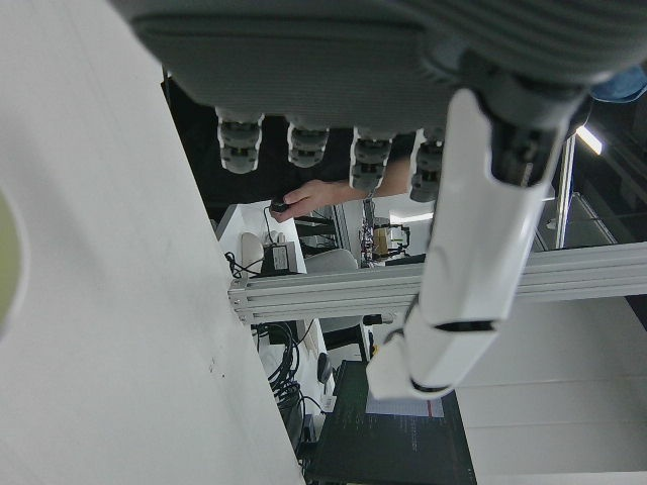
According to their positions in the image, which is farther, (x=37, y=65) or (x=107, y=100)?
(x=107, y=100)

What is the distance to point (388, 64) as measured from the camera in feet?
0.257

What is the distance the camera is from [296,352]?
103.4cm

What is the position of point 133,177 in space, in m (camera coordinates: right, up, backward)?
(-0.199, 0.066, -0.486)

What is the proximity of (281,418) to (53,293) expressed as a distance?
2.142 feet

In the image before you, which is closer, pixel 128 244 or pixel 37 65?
pixel 37 65

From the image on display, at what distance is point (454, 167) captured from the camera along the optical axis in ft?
0.260

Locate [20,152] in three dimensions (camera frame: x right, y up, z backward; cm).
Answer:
(-22.3, 6.5, -34.2)

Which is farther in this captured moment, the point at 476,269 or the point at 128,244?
the point at 128,244

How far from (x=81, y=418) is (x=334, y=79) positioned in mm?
392

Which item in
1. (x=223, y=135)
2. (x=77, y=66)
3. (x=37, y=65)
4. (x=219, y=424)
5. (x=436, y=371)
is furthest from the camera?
(x=219, y=424)

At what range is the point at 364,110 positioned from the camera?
0.294 ft

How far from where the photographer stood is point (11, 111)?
0.337m

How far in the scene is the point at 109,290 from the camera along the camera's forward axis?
42.7cm

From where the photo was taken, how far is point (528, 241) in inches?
3.34

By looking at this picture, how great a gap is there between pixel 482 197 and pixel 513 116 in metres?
0.014

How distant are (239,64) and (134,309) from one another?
1.422ft

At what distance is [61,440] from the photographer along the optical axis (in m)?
0.352

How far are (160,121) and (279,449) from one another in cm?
64.2

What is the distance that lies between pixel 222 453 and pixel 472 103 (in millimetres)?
671

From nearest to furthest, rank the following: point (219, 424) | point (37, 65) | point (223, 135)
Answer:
point (223, 135)
point (37, 65)
point (219, 424)

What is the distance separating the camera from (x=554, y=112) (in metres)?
0.066

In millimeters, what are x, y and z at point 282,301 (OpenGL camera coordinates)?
(-64, -91, -699)
